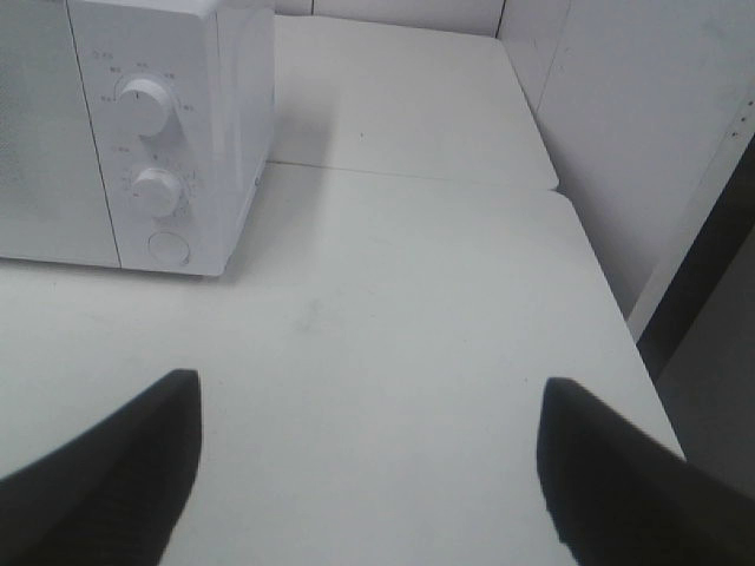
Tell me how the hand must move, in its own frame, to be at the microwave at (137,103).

164 mm left, then 27 mm up, then 339 mm forward.

